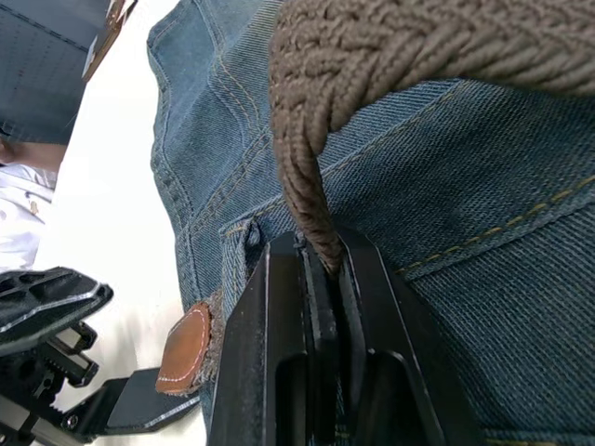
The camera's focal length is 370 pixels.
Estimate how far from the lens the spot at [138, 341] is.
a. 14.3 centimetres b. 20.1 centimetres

b.

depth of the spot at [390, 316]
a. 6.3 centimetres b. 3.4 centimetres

a.

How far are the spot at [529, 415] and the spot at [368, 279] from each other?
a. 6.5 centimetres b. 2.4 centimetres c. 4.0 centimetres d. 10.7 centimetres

c.

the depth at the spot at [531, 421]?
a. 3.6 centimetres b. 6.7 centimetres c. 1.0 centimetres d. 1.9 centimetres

b.

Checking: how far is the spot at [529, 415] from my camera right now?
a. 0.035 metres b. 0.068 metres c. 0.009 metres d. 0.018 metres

b.

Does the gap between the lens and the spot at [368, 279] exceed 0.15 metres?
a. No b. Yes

a.

